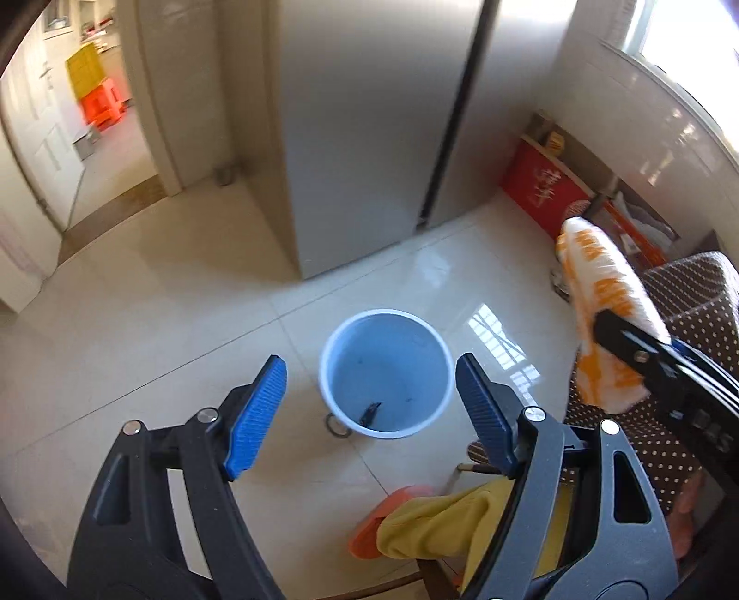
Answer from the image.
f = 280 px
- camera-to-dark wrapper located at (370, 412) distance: 0.659 m
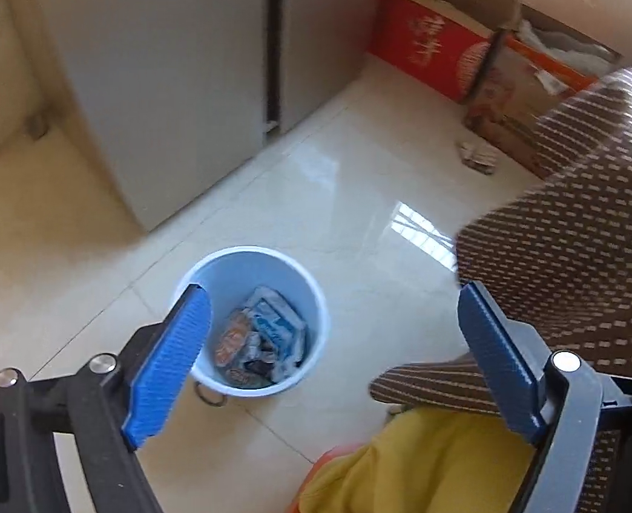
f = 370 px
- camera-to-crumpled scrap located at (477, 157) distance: 1.072 m
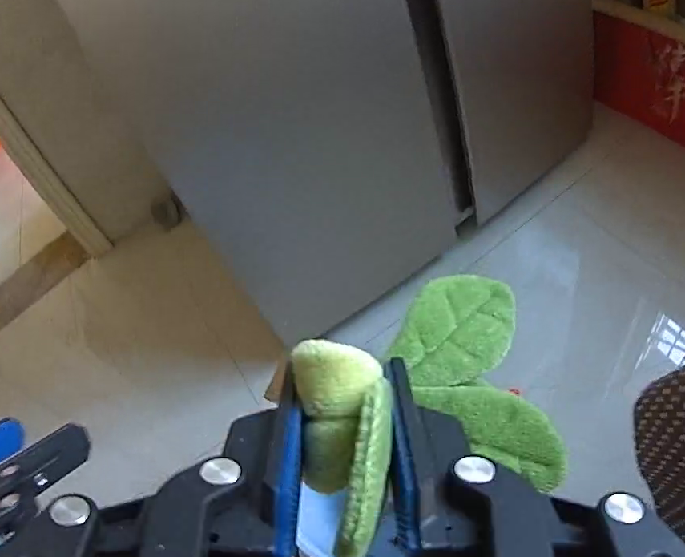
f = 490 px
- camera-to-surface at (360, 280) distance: 0.935 m
